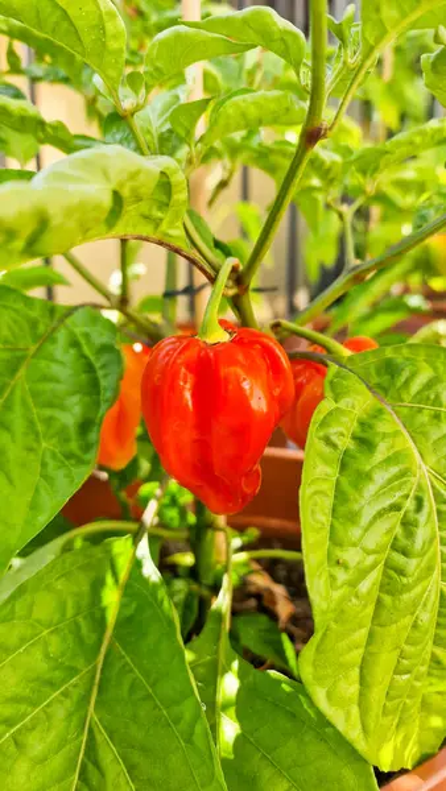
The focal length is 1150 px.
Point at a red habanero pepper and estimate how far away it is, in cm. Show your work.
Pixel: (217, 411)
Edge pixels: (209, 508), (224, 322)
Size in pixels = sqrt((224 - 209)**2 + (508 - 322)**2) = 187 px
Physical size ~ 5.2 cm
Distance = focal length * physical size / size in pixels = 1150 * 5.2 / 187 = 32.0 cm
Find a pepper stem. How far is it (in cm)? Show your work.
Pixel: (214, 306)
Edge pixels: (207, 342), (228, 259)
Size in pixels = sqrt((228 - 207)**2 + (342 - 259)**2) = 86 px
Physical size ~ 2.4 cm
Distance = focal length * physical size / size in pixels = 1150 * 2.4 / 86 = 32.1 cm
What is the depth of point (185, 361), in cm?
31.6
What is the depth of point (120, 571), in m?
0.326
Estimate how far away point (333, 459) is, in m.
0.293
